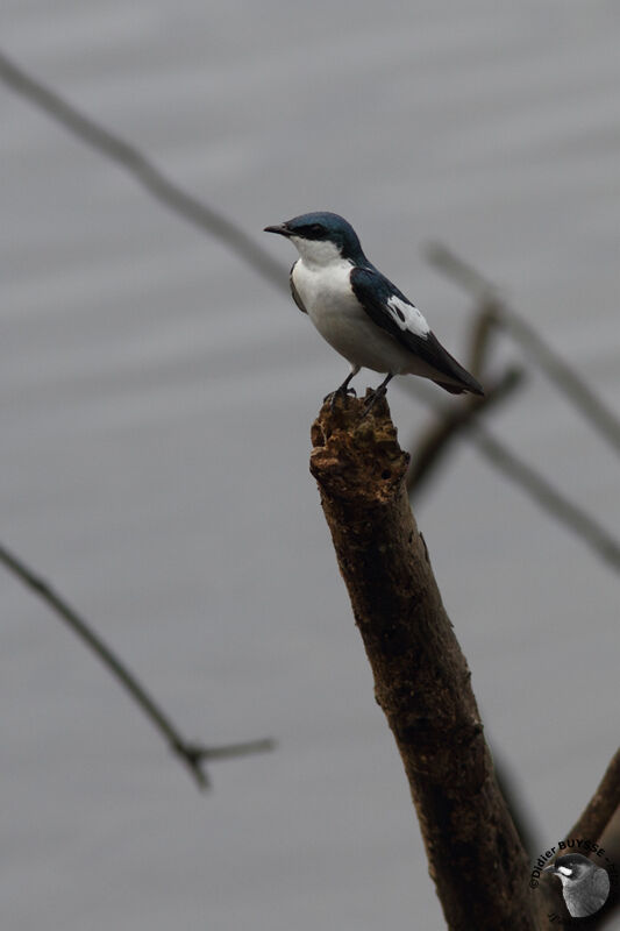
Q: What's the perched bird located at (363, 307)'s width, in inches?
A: approximately 1.6 inches
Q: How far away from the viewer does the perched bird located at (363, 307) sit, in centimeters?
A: approximately 91.7 centimeters
